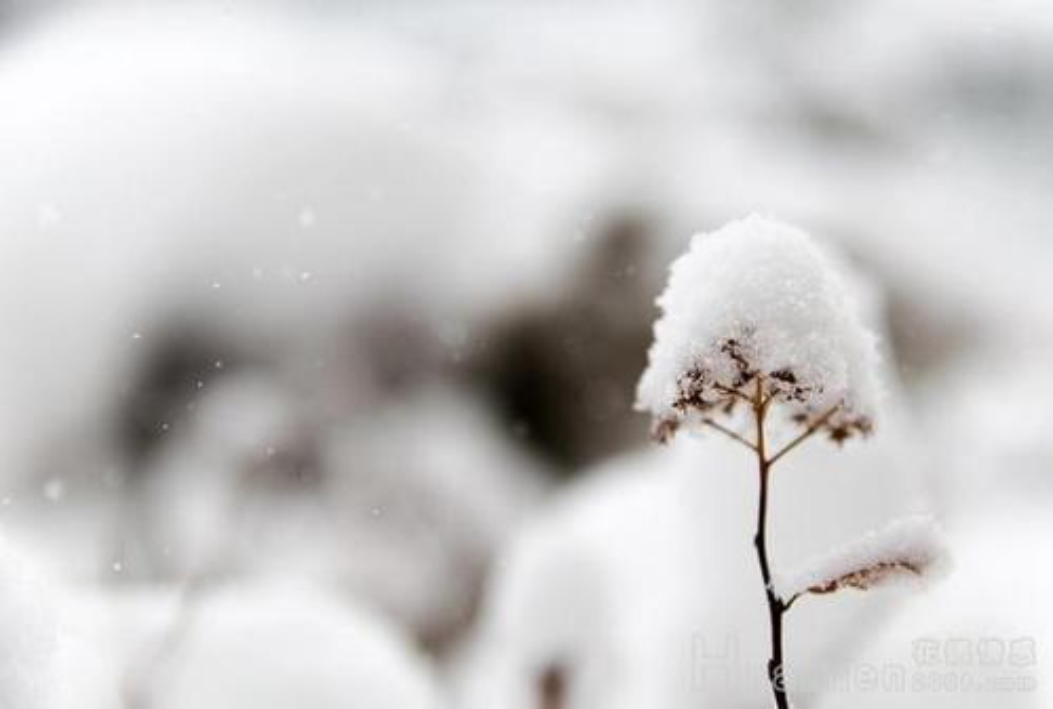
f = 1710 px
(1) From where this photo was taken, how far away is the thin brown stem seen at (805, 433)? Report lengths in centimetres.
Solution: 43.0 centimetres.
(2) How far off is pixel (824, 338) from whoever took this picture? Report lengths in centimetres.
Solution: 41.5 centimetres.
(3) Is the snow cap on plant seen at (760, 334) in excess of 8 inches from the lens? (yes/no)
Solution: Yes.
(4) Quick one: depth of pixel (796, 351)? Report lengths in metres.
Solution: 0.411 metres.
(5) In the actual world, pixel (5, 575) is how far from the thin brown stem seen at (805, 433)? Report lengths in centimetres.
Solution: 20.0 centimetres.
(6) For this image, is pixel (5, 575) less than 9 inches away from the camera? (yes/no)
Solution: No.
